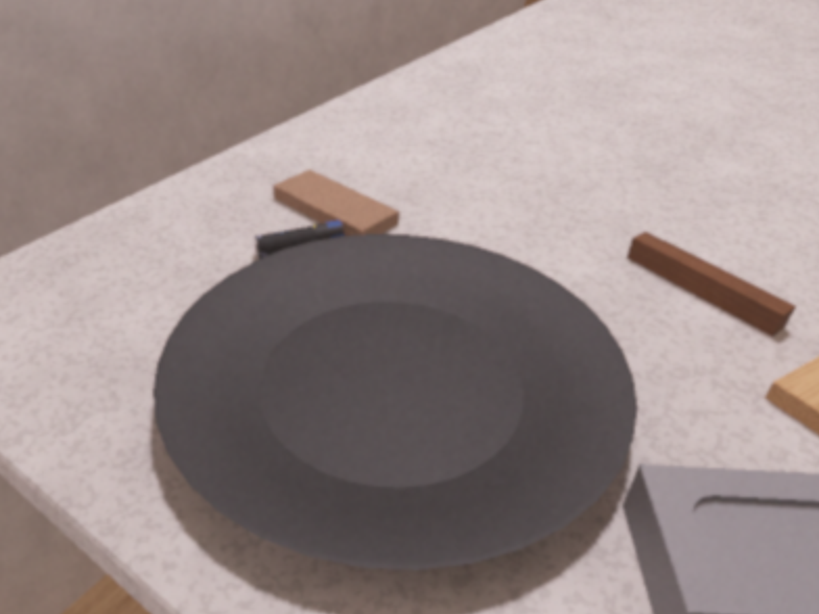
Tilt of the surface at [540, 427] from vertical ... 73°
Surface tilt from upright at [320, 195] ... 89°
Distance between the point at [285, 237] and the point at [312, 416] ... 16.7 centimetres
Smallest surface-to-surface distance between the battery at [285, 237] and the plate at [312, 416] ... 2.0 centimetres
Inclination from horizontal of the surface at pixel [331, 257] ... 21°
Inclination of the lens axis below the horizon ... 38°
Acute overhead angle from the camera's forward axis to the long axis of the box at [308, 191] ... 51°
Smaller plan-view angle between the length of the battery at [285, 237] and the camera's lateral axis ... 23°
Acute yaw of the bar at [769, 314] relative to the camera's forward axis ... 41°
